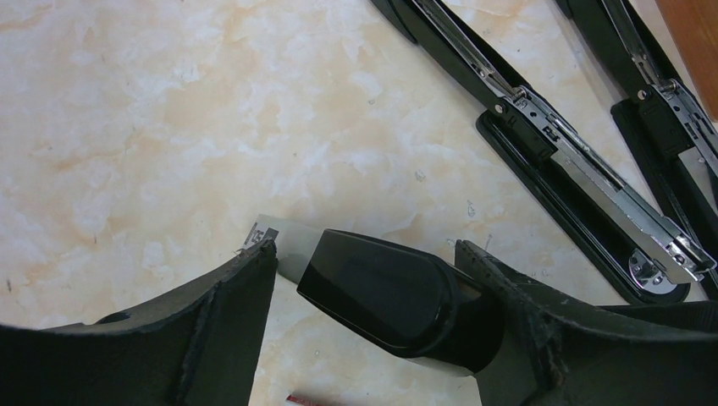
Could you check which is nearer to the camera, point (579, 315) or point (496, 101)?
point (579, 315)
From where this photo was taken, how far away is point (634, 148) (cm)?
approximately 23.4 cm
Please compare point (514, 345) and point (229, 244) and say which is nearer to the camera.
point (514, 345)
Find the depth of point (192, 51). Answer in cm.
approximately 26.6 cm
